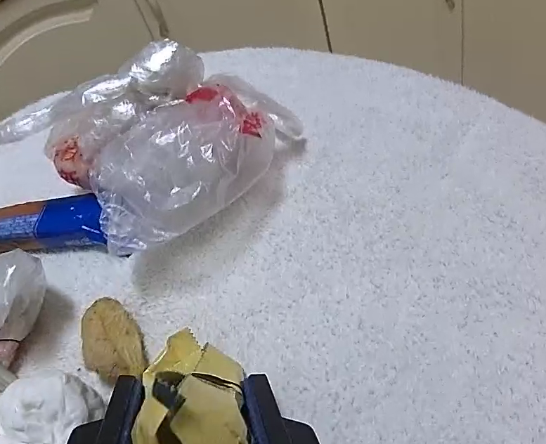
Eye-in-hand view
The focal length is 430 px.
**depth of the white tissue wad at column 36, row 419
Tell me briefly.**
Its depth is about 107 mm.

**Of the two, the brown biscuit at column 114, row 338 and point column 258, row 441, which one is farther back? Tell me briefly.**
The brown biscuit at column 114, row 338 lies farther out.

**What distance is point column 328, row 106 from the camera at? Tell me briefly.**
210 mm or so.

